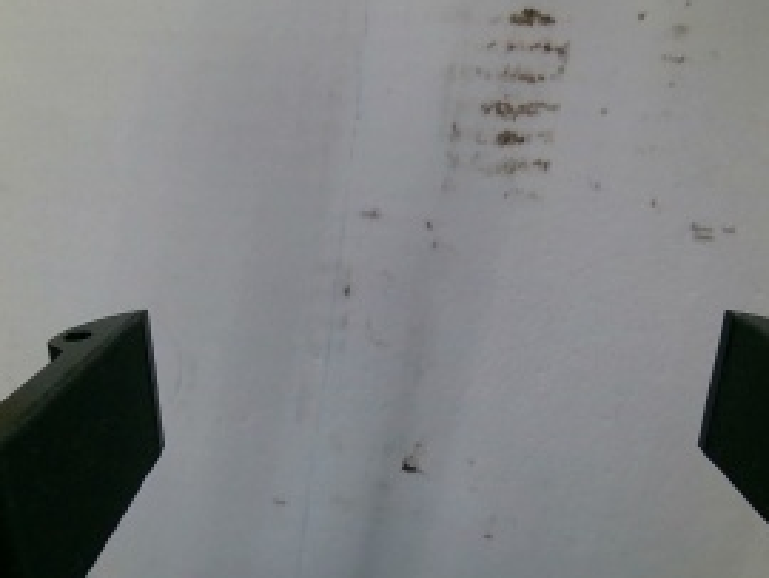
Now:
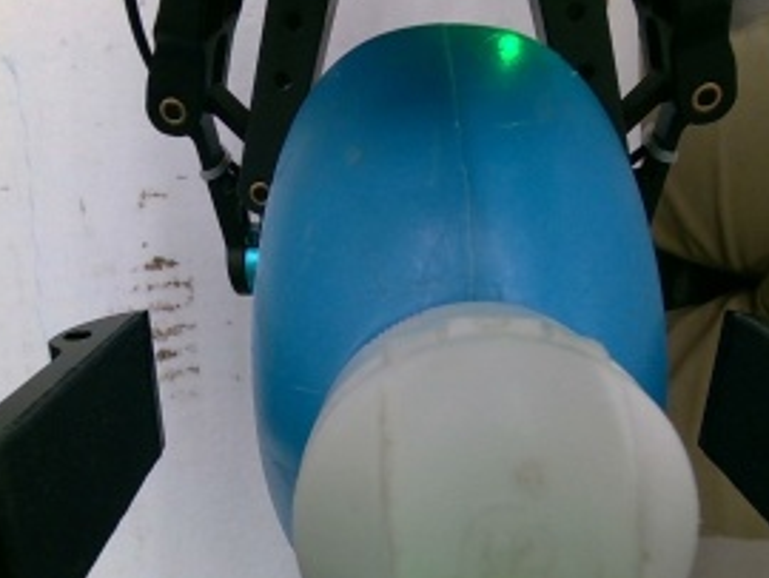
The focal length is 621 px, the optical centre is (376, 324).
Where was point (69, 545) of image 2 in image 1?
on the gripper
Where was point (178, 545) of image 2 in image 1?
[463, 389]
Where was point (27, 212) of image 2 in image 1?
out of view
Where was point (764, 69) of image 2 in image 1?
out of view
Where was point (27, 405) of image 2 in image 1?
on the gripper
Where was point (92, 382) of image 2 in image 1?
on the gripper
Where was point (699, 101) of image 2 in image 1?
out of view
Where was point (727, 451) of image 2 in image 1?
on the gripper
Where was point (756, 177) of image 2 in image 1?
out of view
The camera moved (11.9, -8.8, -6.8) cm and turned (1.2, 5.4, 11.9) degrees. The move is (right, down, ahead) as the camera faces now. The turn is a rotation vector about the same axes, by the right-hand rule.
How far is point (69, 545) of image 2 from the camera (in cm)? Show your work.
Match in image 1: it moves with the camera, so can't triangulate
Depth by eye ≈ 7.6 cm
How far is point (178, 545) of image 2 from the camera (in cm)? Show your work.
Match in image 1: (463, 389)
Lens distortion: small
Corrected for the turn = (463, 389) rotated by (-1.2, -5.4, -11.9) degrees = (417, 388)
Disparity in x = 417 − 178 = 239 px
Pixels from centre = 417 − 376 = 41 px
Depth = (focal length × move right − pixels from centre × move ahead) / disparity = (621 × 11.9 − 41 × (-6.8)) / 239 = (7389.9 − (-278.8)) / 239 = 7668.7 / 239 = 32.1 cm
